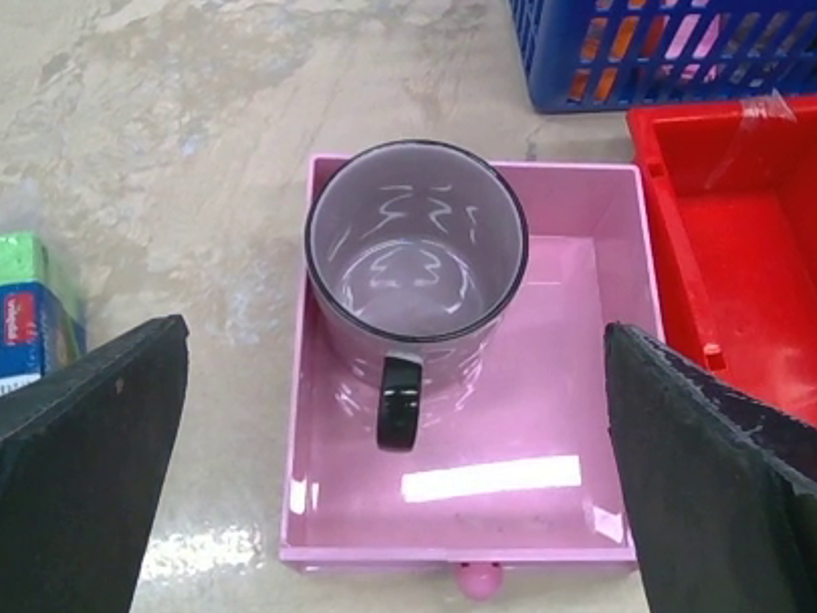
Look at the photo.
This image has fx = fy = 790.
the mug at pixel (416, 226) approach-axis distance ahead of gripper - 16.2 cm.
